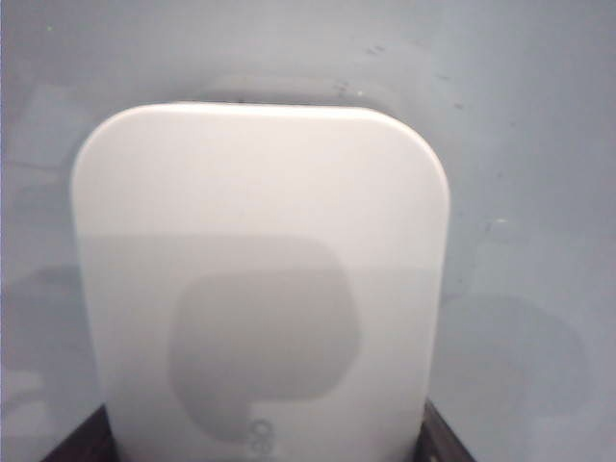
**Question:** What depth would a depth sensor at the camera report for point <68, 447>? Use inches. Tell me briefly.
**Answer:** Relative to the camera, point <68, 447> sits at a depth of 3.1 inches.

